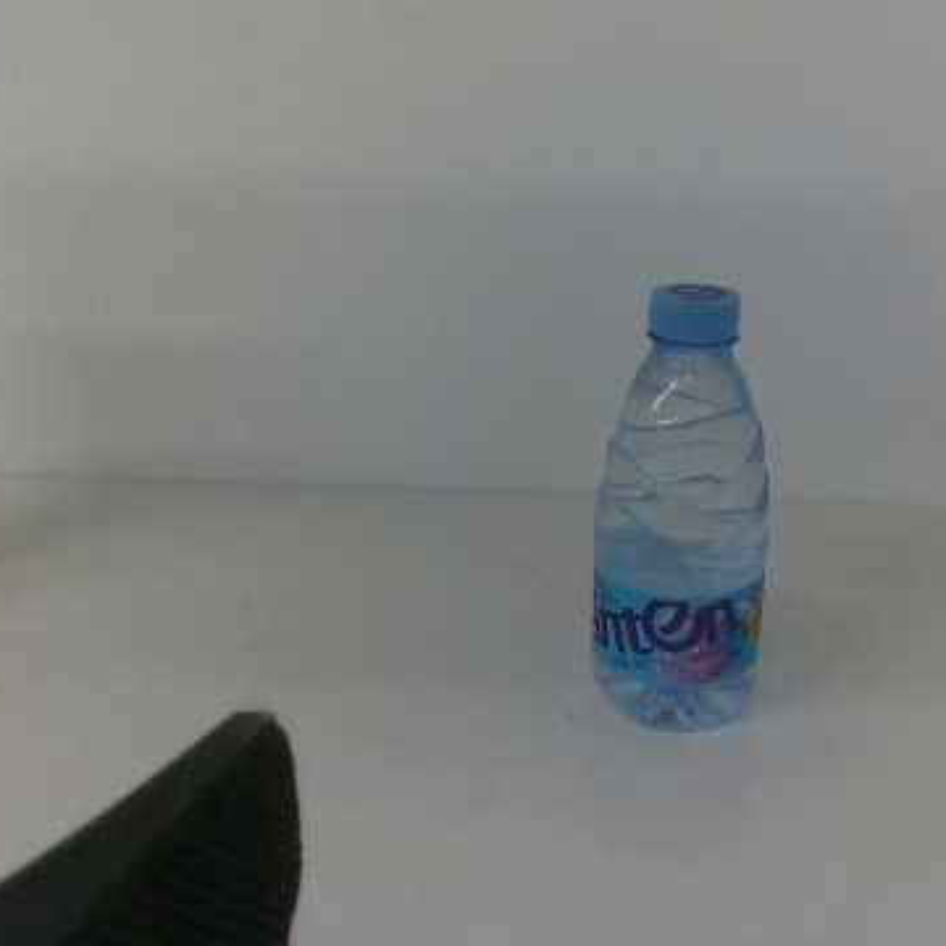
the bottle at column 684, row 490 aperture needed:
63 millimeters
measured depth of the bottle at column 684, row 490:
428 millimeters
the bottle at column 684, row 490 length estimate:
167 millimeters
